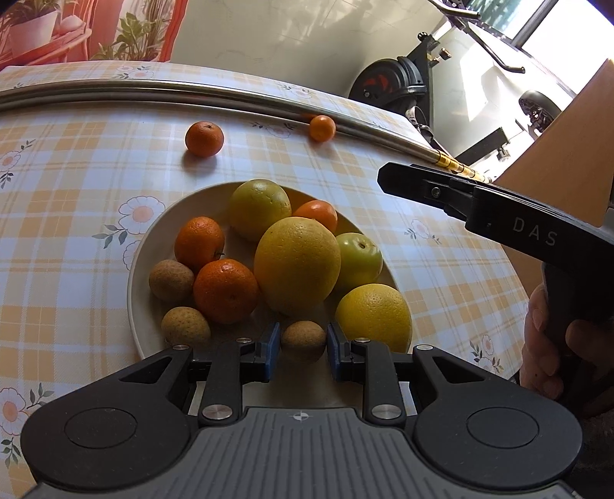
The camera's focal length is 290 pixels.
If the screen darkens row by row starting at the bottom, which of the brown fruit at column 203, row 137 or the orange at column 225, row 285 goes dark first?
The orange.
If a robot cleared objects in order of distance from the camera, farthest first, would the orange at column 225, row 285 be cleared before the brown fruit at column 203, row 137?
No.
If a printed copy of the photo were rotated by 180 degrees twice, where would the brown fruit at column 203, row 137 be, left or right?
Left.
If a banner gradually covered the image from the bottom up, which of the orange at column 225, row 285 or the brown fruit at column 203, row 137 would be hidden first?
The orange.
